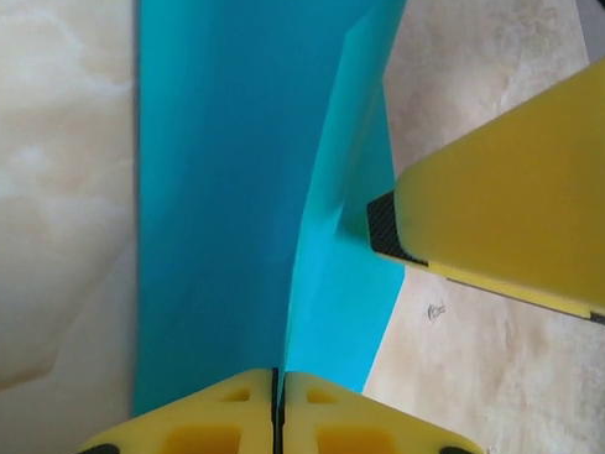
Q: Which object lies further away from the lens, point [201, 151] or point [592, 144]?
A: point [201, 151]
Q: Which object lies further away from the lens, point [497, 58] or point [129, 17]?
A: point [497, 58]
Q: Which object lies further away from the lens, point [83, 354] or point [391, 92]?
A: point [391, 92]
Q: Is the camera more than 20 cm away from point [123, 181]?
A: no
